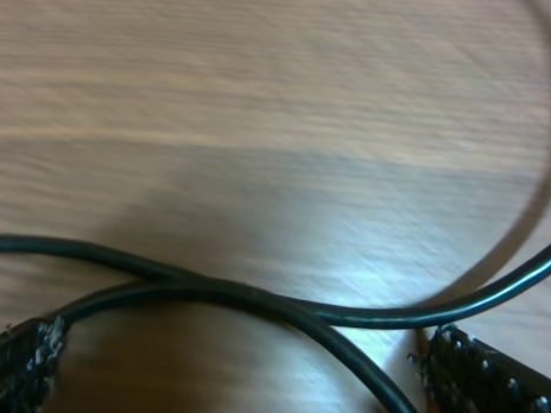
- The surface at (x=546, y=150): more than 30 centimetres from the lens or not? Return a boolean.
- False
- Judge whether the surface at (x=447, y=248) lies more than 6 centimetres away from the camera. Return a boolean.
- True
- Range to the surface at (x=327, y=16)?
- 13.6 centimetres.
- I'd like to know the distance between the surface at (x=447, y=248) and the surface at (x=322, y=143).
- 4.7 centimetres.
